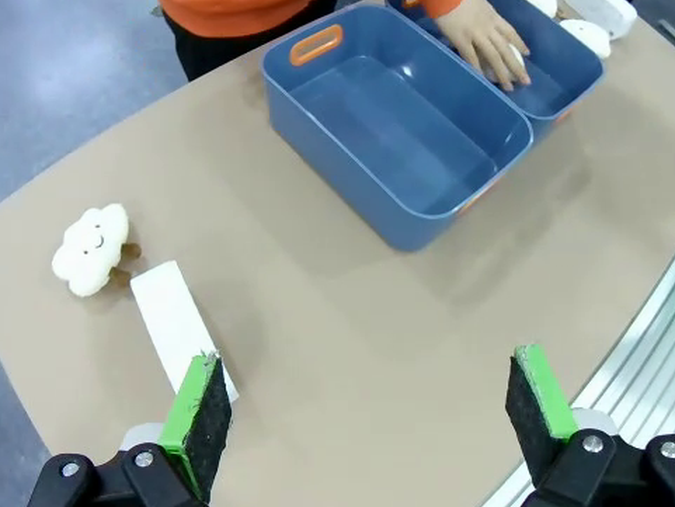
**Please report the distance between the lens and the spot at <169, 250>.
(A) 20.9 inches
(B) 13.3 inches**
A

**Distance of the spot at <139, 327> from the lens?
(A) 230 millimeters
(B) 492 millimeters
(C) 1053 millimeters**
B

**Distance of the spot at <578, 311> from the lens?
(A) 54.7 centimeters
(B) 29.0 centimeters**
A

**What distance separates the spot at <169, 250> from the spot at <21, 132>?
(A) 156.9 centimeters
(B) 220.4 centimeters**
A

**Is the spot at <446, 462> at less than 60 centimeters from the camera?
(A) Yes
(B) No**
A

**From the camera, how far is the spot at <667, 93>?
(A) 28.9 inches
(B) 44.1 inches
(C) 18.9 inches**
A

